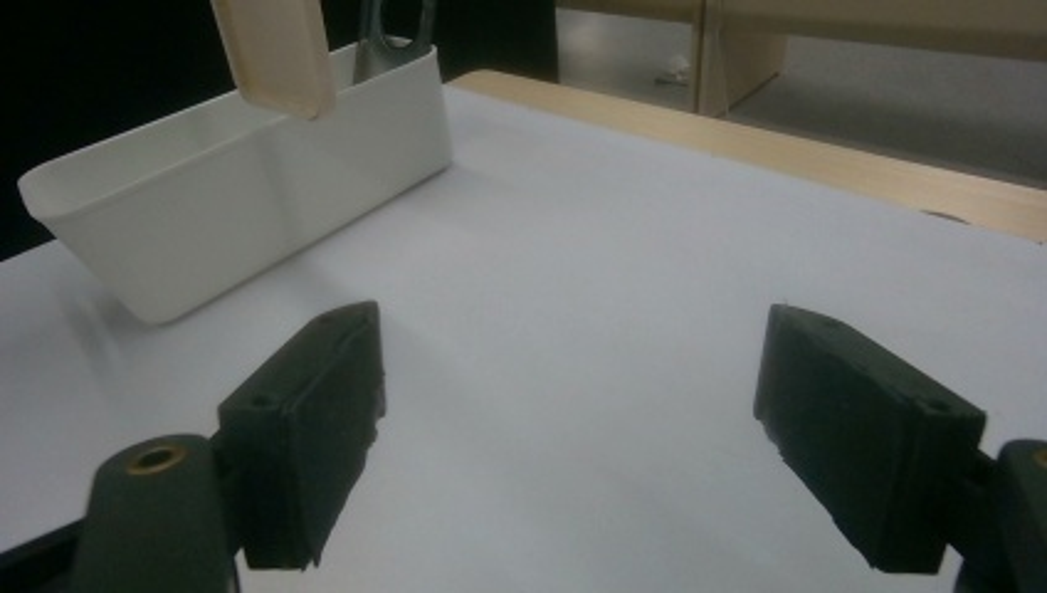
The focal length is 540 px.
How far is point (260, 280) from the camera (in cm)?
37.3
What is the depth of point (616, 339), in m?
0.29
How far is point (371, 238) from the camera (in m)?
0.39
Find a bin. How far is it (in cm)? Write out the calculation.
Pixel: (233, 196)
Edges: (75, 254), (444, 111)
Size in the image = √((444 - 75)² + (254 - 111)²) = 396 px
Actual size ≈ 25.6 cm
Distance = focal length × actual size / size in the image = 540 × 25.6 / 396 = 34.9 cm
